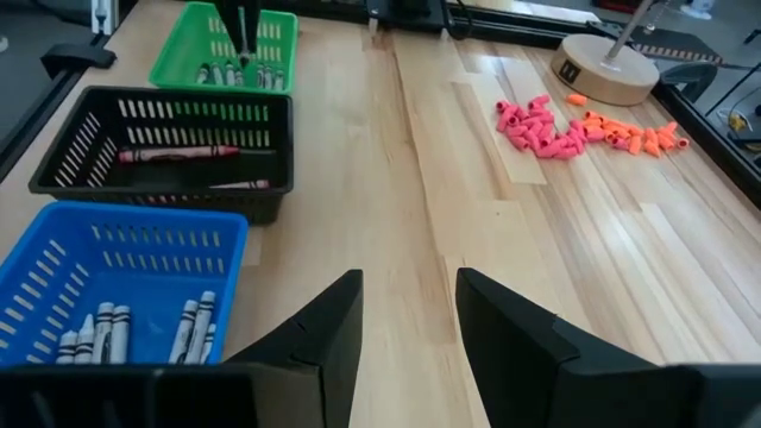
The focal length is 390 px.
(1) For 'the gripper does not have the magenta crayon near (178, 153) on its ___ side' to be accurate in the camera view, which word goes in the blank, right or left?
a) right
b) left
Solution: a)
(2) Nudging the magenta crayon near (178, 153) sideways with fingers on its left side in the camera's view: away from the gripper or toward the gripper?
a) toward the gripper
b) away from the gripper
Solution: a)
